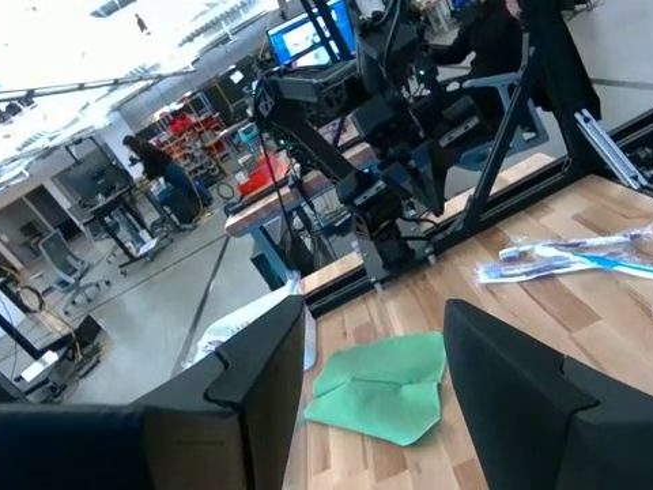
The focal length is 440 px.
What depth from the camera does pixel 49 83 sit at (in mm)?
4317

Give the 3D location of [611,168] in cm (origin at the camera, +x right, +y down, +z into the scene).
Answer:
(44.7, -12.0, 67.5)

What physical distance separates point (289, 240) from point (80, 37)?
3.794 m

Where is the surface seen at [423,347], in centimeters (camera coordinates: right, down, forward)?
(13.3, 14.0, 59.6)

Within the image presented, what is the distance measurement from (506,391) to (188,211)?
578.6 cm

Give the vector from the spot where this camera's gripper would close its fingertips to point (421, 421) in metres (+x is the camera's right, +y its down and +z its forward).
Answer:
(0.094, 0.179, 0.383)

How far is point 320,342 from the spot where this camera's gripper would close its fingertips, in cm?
65.0

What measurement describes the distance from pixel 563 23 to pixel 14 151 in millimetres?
5440

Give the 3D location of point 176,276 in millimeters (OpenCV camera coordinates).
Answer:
(-1499, 320, 4425)

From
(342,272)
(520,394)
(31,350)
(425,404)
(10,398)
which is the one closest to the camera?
(520,394)

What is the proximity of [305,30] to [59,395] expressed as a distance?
322.6cm

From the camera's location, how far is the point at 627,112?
2633mm

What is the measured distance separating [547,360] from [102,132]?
5733 millimetres

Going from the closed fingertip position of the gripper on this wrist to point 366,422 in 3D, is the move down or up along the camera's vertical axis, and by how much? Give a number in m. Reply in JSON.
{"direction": "down", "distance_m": 0.193}

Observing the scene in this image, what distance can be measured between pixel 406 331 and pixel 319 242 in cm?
216.4

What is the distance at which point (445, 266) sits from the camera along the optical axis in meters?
0.737

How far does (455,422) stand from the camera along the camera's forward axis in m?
0.477

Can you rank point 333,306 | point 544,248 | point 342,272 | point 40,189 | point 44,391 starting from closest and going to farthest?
point 544,248 → point 333,306 → point 342,272 → point 44,391 → point 40,189

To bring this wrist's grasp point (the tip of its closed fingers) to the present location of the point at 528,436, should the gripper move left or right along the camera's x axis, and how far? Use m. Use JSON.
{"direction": "right", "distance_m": 0.019}

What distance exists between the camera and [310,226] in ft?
9.180

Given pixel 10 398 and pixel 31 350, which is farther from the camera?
pixel 31 350

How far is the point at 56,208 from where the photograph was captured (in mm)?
5027

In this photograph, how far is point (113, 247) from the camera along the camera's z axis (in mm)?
5372

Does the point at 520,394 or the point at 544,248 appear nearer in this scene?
the point at 520,394

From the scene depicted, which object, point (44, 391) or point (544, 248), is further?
point (44, 391)

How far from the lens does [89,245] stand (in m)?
5.245

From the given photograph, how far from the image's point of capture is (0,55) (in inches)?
153.27
